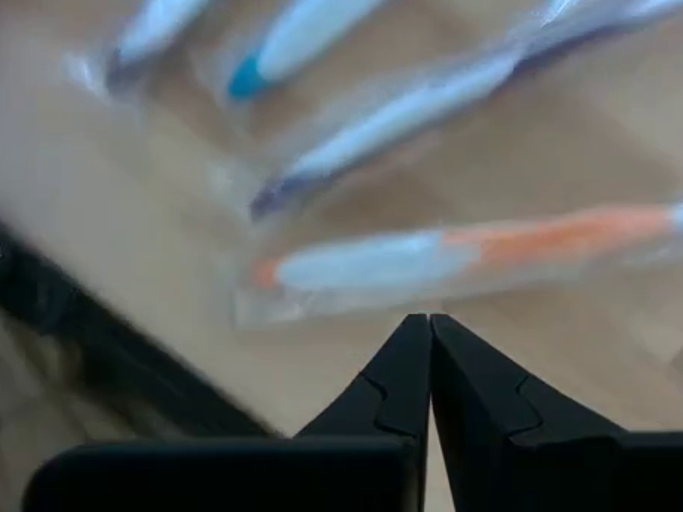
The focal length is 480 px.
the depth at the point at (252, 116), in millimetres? It's 146mm away.
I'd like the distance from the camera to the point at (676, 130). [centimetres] Close to 12.1cm.
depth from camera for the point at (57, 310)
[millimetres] 178mm, roughly.
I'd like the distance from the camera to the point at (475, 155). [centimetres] It's 13.4cm away.
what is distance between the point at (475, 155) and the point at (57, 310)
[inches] Roughly 5.9in.
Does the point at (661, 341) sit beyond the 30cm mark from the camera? No
